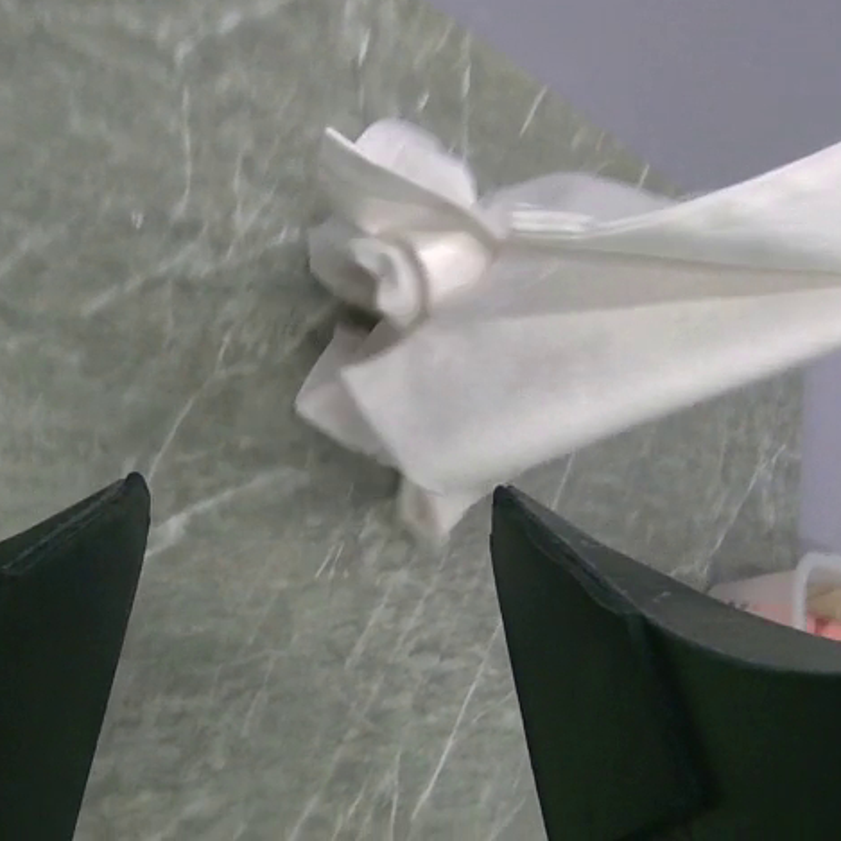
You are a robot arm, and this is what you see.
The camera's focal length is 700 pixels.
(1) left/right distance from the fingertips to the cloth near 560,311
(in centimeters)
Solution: right 8.4 centimeters
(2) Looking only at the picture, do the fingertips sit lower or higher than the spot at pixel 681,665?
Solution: higher
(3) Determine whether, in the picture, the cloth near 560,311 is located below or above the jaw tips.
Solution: above
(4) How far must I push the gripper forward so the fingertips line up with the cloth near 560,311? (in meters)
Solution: approx. 0.116 meters
